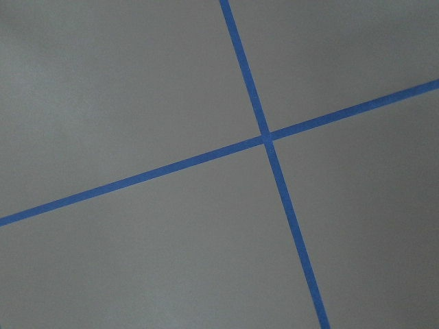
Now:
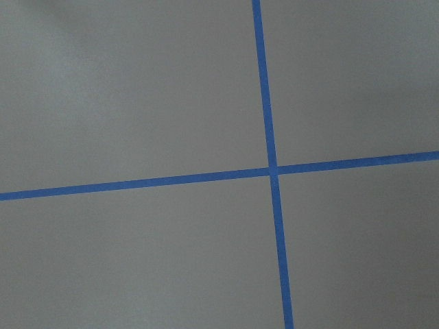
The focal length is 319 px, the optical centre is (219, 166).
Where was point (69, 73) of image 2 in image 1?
[35, 82]
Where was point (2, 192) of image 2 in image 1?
out of view
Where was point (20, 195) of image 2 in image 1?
[16, 218]
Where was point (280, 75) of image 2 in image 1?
[254, 37]
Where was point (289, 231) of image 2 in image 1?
[295, 196]
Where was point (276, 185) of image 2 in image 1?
[272, 151]
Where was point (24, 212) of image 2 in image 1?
[23, 234]
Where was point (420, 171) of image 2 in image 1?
[417, 106]
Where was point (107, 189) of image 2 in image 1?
[101, 193]
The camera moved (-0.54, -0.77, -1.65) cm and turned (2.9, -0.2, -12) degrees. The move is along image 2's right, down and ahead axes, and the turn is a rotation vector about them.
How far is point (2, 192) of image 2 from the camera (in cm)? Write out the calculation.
Match in image 1: out of view, so can't triangulate
Depth by eye ≈ 42.5 cm
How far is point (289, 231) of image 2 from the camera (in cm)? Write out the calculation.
Match in image 1: (295, 196)
Lens distortion: small
With the camera's turn undone = (295, 196) rotated by (-2.9, 0.2, 12) degrees = (287, 228)
Disparity in y = 228 − 231 = -3 px, too small to triangulate
Depth by eye ≈ 37.3 cm
